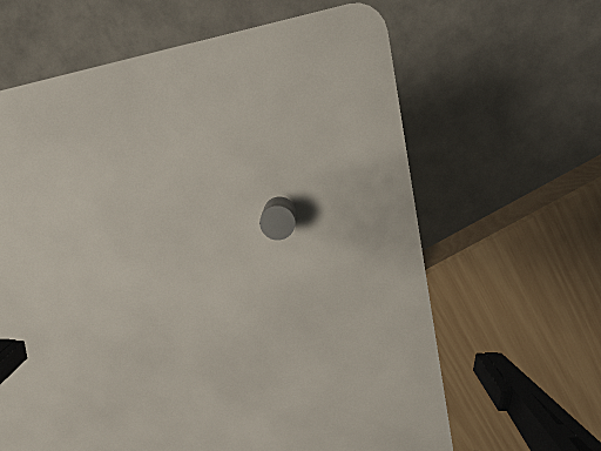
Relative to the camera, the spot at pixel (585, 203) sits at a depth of 23.5 cm.
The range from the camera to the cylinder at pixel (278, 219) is 21.4 cm.
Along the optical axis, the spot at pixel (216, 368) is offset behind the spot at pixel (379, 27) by 5.4 cm.
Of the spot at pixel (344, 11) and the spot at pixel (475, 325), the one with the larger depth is the spot at pixel (475, 325).
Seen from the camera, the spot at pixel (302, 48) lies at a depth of 21.3 cm.
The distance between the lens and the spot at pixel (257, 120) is 22.2 cm.
